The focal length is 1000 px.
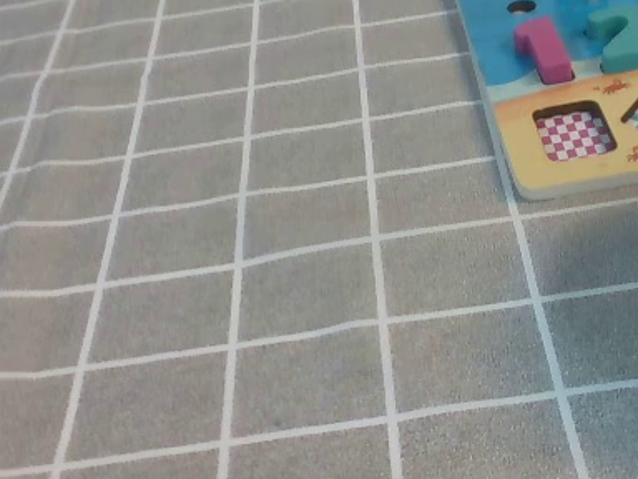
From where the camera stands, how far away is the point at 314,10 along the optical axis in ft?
1.482

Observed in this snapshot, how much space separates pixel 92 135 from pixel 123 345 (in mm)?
123

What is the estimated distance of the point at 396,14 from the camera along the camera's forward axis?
437 millimetres

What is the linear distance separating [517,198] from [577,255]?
0.034m

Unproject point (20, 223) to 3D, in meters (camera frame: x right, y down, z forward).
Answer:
(-0.105, -0.005, 0.367)

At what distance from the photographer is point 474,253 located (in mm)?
316

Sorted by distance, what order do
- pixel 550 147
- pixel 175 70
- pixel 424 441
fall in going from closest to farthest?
pixel 424 441 → pixel 550 147 → pixel 175 70

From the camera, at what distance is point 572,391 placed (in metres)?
0.264

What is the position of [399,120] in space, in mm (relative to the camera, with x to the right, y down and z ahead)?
(30, -45, 379)

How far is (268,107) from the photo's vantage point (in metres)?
0.400

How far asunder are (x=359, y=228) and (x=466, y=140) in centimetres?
5.8

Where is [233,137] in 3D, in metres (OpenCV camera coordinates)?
(-0.032, -0.039, 0.388)

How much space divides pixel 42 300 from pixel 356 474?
0.431 ft

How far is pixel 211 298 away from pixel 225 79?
131 mm

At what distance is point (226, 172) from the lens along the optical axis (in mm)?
371

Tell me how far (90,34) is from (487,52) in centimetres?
18.8

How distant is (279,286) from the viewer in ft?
1.045

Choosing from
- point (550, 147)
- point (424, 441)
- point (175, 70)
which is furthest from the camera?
point (175, 70)

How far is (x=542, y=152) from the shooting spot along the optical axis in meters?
0.337

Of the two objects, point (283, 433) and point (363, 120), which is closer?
point (283, 433)

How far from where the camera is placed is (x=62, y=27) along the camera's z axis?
48.0 centimetres

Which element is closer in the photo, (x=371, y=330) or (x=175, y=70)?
(x=371, y=330)
